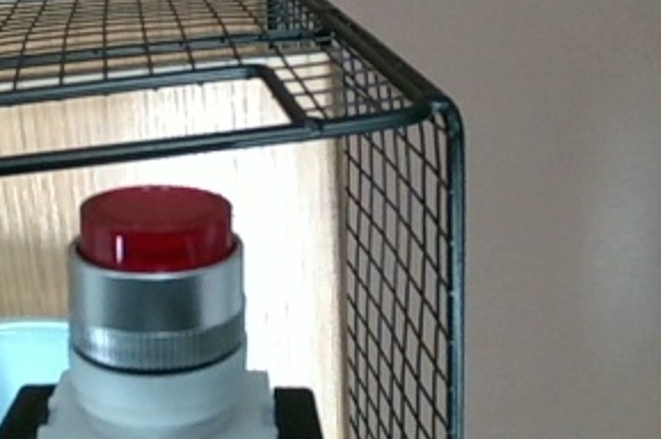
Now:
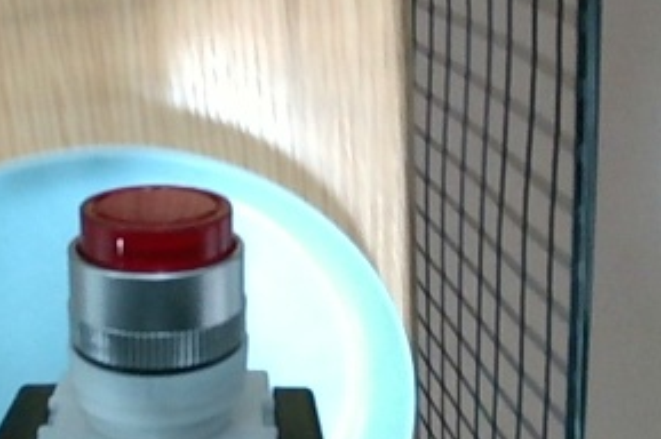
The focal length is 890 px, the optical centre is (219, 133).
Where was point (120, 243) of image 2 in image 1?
moved
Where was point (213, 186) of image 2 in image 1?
hidden
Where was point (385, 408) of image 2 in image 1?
out of view
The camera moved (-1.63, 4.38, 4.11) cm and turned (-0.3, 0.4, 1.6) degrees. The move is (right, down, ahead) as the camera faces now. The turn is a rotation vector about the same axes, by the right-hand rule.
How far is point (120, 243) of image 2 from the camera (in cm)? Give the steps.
In image 1: it moved, so can't triangulate
Depth ≈ 13.0 cm
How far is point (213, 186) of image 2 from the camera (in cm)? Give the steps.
In image 1: hidden, so can't triangulate
Depth ≈ 25.5 cm
